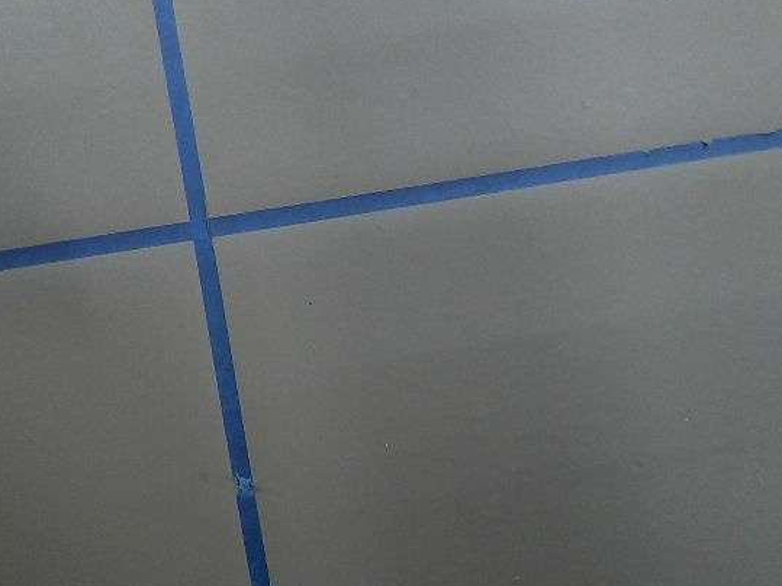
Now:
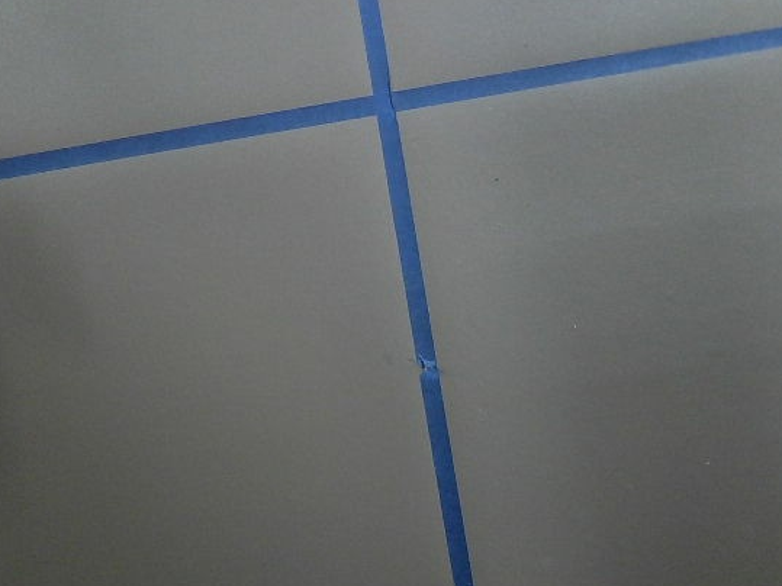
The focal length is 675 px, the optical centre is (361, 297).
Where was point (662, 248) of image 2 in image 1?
[470, 370]
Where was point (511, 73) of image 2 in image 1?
[323, 201]
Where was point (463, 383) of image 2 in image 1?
[278, 499]
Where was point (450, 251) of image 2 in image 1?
[265, 371]
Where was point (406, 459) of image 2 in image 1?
[223, 572]
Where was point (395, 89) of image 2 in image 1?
[211, 215]
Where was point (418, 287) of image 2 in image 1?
[234, 406]
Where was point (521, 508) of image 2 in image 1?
out of view
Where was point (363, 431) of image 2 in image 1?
[180, 545]
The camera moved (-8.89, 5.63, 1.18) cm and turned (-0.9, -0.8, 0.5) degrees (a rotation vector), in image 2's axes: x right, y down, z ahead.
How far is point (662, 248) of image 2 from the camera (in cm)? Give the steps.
Match in image 1: (470, 370)
Lens distortion: small
With the camera's turn undone = (470, 370) rotated by (0.9, 0.8, -0.5) degrees = (480, 358)
Parallax in x = 480 − 662 = -182 px
Pixels from centre = 480 − 361 = 119 px
Depth = (focal length × move right − pixels from centre × move ahead) / parallax = (675 × (-8.89) − 119 × 1.18) / (-182) = (-6000.75 − 140.42) / (-182) = -6141.17 / (-182) = 33.7 cm
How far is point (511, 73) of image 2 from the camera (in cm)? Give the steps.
Match in image 1: (323, 201)
Lens distortion: small
With the camera's turn undone = (323, 201) rotated by (0.9, 0.8, -0.5) degrees = (331, 191)
Parallax in x = 331 − 511 = -180 px
Pixels from centre = 331 − 361 = -30 px
Depth = (focal length × move right − pixels from centre × move ahead) / parallax = (675 × (-8.89) − (-30) × 1.18) / (-180) = (-6000.75 − (-35.4)) / (-180) = -5965.35 / (-180) = 33.1 cm
